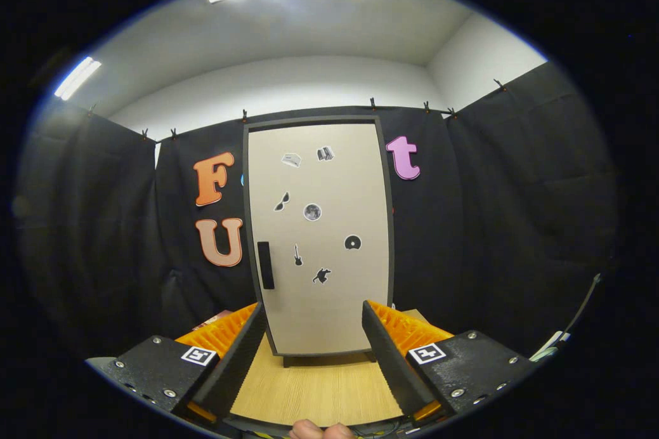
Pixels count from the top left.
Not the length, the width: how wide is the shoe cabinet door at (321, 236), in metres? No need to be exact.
Looks like 0.38 m.
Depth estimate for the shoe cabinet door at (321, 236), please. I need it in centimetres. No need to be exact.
About 52 cm.
